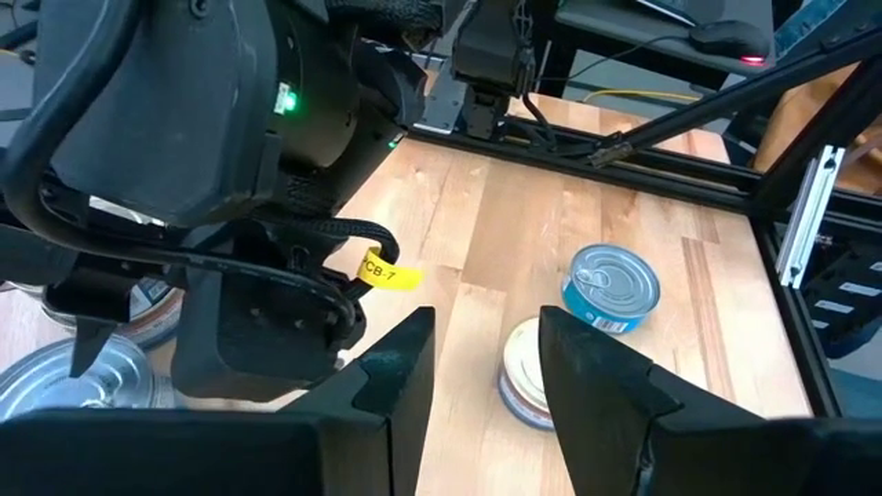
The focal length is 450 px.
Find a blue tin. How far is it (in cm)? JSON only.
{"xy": [611, 281], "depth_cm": 42.0}
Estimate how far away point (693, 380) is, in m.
0.39
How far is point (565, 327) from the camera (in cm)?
9.2
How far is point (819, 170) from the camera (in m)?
0.48
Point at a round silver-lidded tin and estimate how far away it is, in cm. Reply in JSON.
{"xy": [120, 385], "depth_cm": 23.7}
